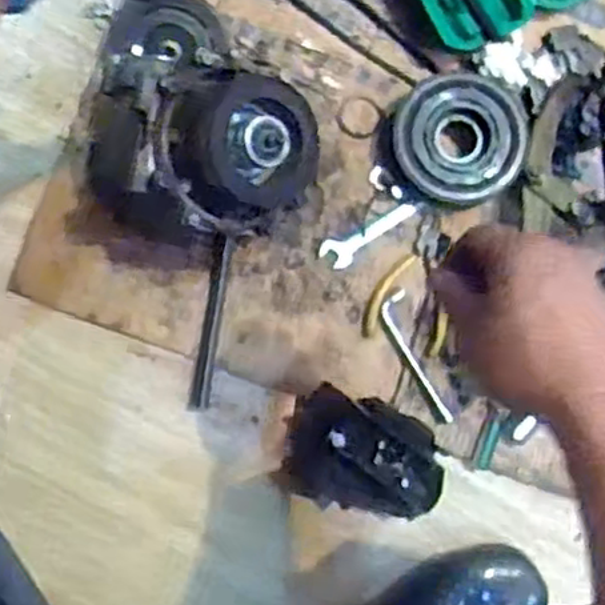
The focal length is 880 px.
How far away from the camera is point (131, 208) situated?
2.461 ft

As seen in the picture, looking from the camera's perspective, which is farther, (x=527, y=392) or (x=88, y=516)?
(x=88, y=516)

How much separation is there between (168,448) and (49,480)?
0.10 metres

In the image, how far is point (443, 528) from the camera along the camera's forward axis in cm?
79.9

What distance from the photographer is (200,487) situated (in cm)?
74.6

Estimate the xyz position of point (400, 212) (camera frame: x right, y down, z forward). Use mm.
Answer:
(85, -78, 769)

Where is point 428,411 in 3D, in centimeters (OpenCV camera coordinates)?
(10.8, 9.3, 77.0)

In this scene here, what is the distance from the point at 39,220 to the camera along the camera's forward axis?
0.74m

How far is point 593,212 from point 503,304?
35.0cm

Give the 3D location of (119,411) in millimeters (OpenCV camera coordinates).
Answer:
(-154, 91, 742)

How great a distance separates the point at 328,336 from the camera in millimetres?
757

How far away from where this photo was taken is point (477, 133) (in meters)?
0.74

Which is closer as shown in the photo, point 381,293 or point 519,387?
point 519,387

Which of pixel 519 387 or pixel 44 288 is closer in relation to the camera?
pixel 519 387

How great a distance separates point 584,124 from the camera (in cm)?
78.9

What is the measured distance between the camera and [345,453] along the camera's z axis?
2.322ft

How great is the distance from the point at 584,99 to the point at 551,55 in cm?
4.9

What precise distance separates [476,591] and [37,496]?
0.37 meters

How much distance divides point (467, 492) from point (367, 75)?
37.6cm

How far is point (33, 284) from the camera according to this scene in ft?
2.40

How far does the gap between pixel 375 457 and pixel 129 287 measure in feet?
0.81
